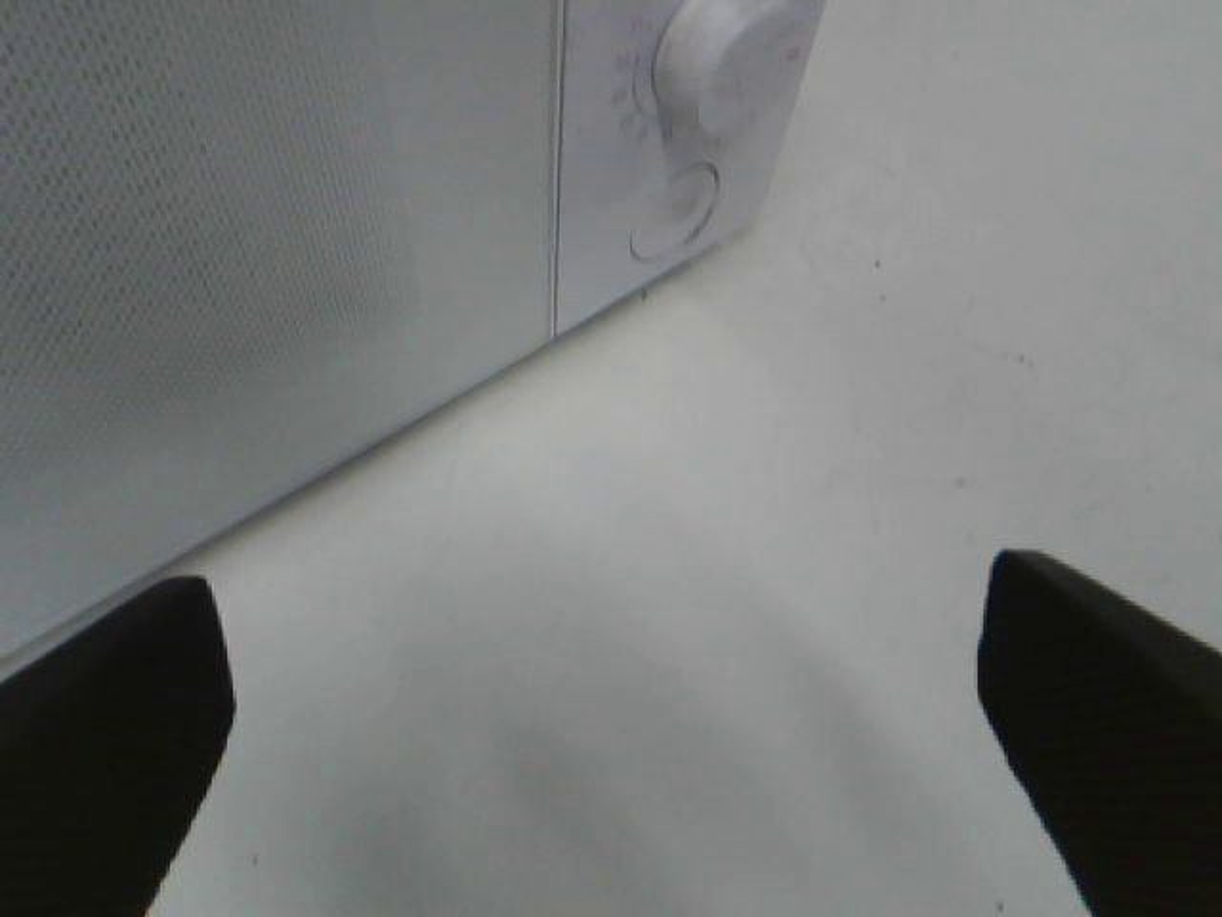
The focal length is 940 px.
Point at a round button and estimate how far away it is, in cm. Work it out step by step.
Location: (676, 214)
Opposite edges: (634, 256), (716, 174)
Size in the image = √((716 - 634)² + (256 - 174)²) = 116 px
Actual size ≈ 3.6 cm
Depth = focal length · actual size / size in the image = 940 · 3.6 / 116 = 29.2 cm
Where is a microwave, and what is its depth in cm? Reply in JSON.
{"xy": [371, 167], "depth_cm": 20.6}
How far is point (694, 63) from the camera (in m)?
0.238
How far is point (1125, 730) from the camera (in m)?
0.094
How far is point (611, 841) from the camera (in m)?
0.237
